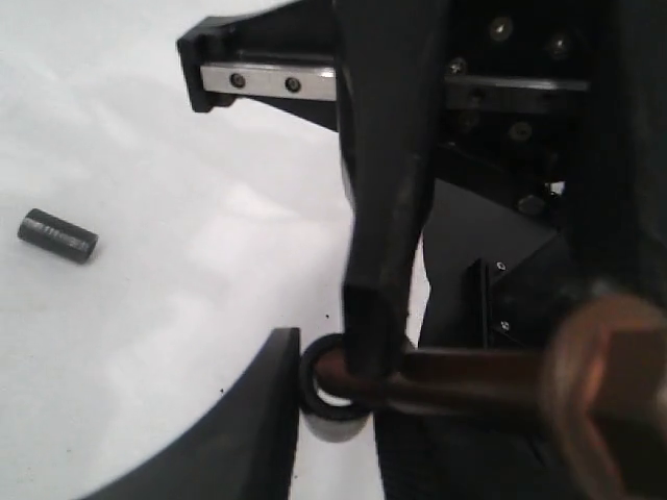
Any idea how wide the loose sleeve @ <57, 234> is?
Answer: 0.6 inches
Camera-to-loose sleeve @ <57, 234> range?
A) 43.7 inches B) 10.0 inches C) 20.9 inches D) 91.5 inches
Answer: B
